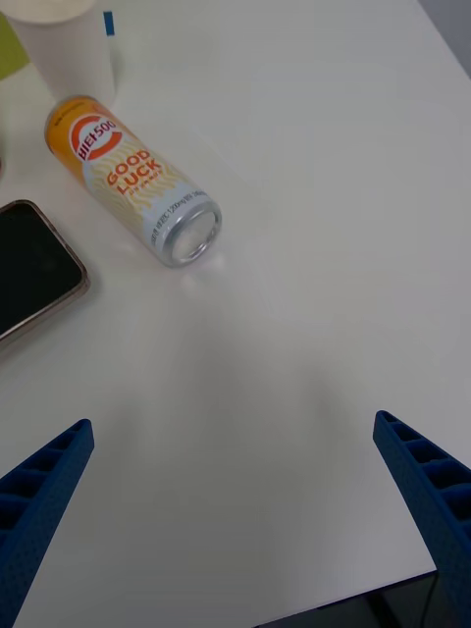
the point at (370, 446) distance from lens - 0.232 metres.
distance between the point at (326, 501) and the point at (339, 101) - 0.327 metres.
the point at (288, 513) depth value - 0.217 metres.
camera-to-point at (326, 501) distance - 0.220 metres.
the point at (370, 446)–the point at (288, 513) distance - 0.063 metres.
